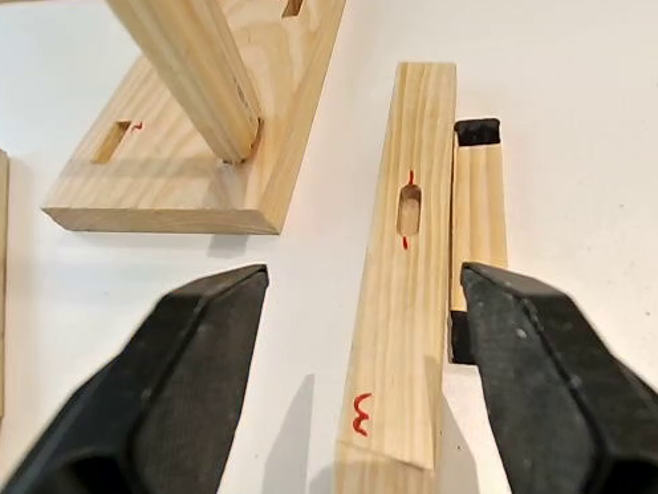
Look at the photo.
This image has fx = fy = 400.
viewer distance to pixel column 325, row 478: 6.0 inches
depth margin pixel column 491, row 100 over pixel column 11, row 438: 1.3 inches
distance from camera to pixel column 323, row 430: 6.4 inches
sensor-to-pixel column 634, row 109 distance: 8.0 inches
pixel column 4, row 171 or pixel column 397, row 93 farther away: pixel column 4, row 171
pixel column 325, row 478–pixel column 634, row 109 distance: 9.2 inches
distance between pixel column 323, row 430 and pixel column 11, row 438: 5.8 inches
